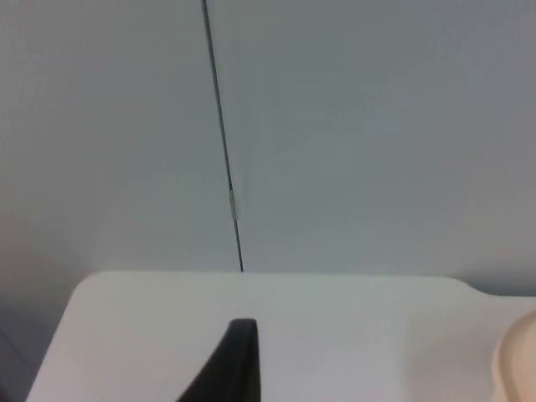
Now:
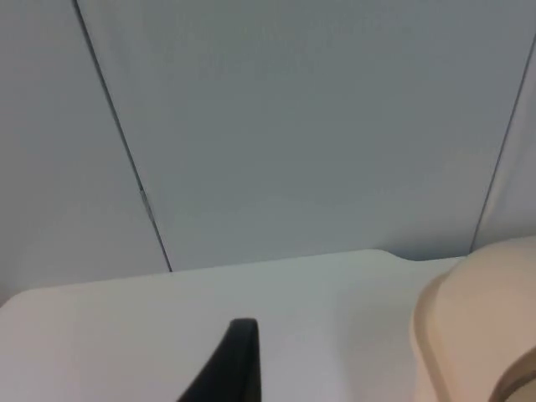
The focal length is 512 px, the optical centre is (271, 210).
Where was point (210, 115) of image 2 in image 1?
[310, 124]
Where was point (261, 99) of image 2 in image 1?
[363, 113]
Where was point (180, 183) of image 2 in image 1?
[268, 187]
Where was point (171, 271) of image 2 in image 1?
[242, 271]
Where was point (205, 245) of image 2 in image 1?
[280, 251]
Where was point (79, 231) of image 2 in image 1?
[164, 221]
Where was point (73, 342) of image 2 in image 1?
[144, 326]
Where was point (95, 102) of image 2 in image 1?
[203, 100]
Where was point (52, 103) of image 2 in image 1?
[164, 96]
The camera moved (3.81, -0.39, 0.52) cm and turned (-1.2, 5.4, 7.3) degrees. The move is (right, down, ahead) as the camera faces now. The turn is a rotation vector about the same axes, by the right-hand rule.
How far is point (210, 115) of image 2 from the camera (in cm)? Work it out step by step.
In image 1: (310, 124)
Lens distortion: small
Without the rotation = (310, 124) rotated by (1.2, -5.4, -7.3) degrees = (250, 112)
Disparity in x = 250 - 210 = 40 px
Pixels from centre = 250 - 271 = -21 px
Depth = (focal length * move right - pixels from centre * move ahead) / disparity = (512 * 3.81 - (-21) * 0.52) / 40 = (1950.72 - (-10.92)) / 40 = 1961.64 / 40 = 49.0 cm
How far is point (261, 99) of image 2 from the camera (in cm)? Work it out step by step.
In image 1: (363, 113)
Lens distortion: small
Without the rotation = (363, 113) rotated by (1.2, -5.4, -7.3) degrees = (301, 95)
Disparity in x = 301 - 261 = 40 px
Pixels from centre = 301 - 271 = 30 px
Depth = (focal length * move right - pixels from centre * move ahead) / disparity = (512 * 3.81 - 30 * 0.52) / 40 = (1950.72 - 15.6) / 40 = 1935.12 / 40 = 48.4 cm
